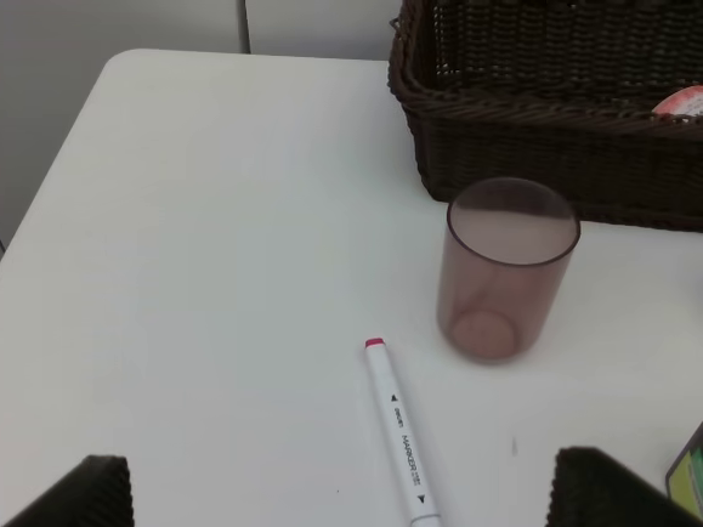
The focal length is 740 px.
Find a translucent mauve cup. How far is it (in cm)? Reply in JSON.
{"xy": [508, 268], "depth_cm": 34.1}
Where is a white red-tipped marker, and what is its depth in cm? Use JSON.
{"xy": [410, 455], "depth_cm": 35.9}
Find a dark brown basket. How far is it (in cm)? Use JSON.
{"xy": [533, 146], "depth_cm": 43.1}
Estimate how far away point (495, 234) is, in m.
0.373
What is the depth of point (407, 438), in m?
0.365
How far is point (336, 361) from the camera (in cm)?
41.0
